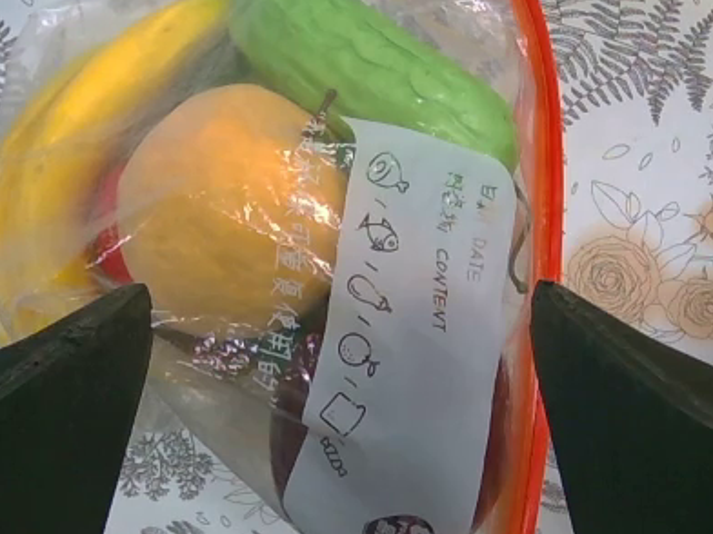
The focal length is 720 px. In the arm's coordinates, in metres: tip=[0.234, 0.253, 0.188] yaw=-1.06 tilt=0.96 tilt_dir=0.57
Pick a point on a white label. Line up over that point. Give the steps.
White label: at (341, 365)
Going straight down, the gripper lands at: (354, 294)
Error right in the picture ≈ -0.004 m
Error up in the picture ≈ -0.019 m
Picture right, in the arm's axes = (cos(yaw), sin(yaw)) = (cos(-1.06), sin(-1.06)) = (0.489, -0.872)
Picture up, in the arm's axes = (-sin(yaw), cos(yaw)) = (0.872, 0.489)
Move = error right × picture right + error up × picture up = -0.004 × (0.489, -0.872) + (-0.019) × (0.872, 0.489) = (-0.019, -0.006) m
Target = tip + move = (0.234, 0.253) + (-0.019, -0.006) = (0.215, 0.247) m
Distance to move = √((-0.019)² + (-0.006)²) = 0.01992 m
Lined up before moving (within 0.02 m)? 0.01992 < 0.02, so yes
